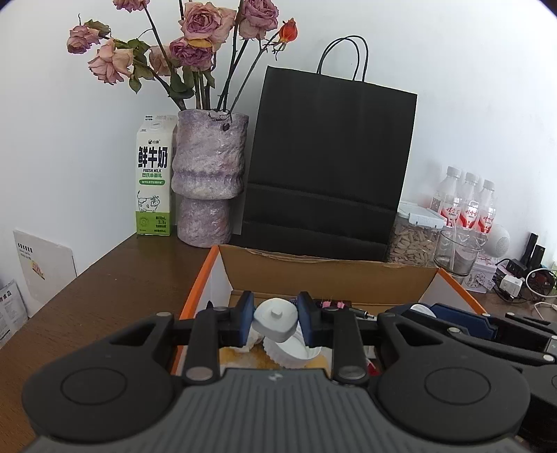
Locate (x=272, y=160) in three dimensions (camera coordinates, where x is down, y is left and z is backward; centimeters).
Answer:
(-11.6, 0.7, -40.1)

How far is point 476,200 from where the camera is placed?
458mm

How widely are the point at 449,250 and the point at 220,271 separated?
39.7cm

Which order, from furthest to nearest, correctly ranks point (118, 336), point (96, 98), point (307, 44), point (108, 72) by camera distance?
point (96, 98)
point (307, 44)
point (108, 72)
point (118, 336)

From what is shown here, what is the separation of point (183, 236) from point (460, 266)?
504 millimetres

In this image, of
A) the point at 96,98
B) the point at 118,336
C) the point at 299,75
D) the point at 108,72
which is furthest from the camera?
the point at 96,98

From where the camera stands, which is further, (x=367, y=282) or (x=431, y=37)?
(x=431, y=37)

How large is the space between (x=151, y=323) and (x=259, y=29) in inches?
14.55

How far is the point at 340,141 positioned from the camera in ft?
1.25

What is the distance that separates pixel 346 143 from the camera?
38.1cm

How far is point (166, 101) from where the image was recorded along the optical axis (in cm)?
47.1

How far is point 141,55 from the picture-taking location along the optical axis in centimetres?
31.8

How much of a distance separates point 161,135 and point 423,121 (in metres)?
0.52

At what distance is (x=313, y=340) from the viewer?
9.7 centimetres

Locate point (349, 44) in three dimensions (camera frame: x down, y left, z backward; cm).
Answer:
(-37.7, -14.6, -40.4)

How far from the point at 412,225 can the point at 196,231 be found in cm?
38.2

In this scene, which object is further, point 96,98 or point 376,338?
point 96,98

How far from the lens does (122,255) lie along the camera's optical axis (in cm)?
38.6

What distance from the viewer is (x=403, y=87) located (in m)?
0.43

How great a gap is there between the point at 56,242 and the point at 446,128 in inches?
44.83

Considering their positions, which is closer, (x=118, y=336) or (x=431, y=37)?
(x=118, y=336)

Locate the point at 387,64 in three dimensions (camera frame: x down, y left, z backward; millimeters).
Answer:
(-345, -227, -412)

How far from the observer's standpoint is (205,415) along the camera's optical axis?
44 millimetres
